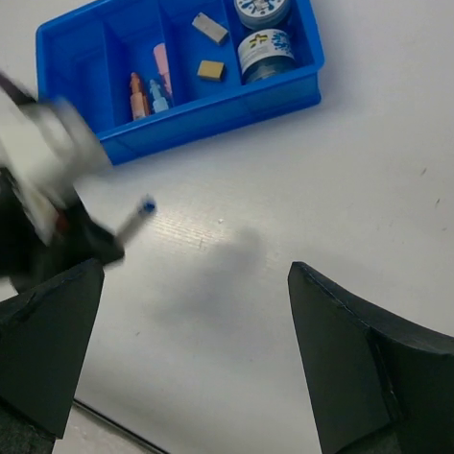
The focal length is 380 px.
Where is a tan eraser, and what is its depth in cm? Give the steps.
Position in the image: (211, 70)
Endpoints: (199, 68), (224, 73)
Span in the image = √((224 − 199)² + (73 − 68)²) = 25 px
True span ≈ 3.4 cm
Depth = focal length × true span ÷ span in the image = 380 × 3.4 ÷ 25 = 51.7 cm
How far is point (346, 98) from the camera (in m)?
0.449
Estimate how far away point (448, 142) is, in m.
0.406
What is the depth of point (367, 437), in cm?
7.8
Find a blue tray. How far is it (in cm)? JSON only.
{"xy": [89, 51], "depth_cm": 55.8}
